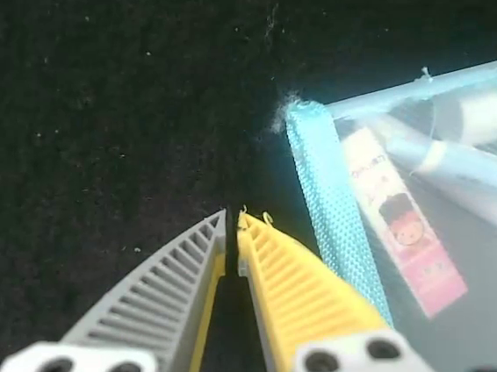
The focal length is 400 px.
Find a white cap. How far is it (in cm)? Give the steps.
Pixel: (471, 118)
Endpoints: (468, 94), (472, 143)
Size in the image = √((472 − 468)² + (143 − 94)²) = 49 px
Actual size ≈ 1.7 cm
Depth = focal length × actual size ÷ size in the image = 400 × 1.7 ÷ 49 = 13.9 cm
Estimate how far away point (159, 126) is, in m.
0.135
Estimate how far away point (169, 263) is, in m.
0.104
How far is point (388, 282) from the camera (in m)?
0.132
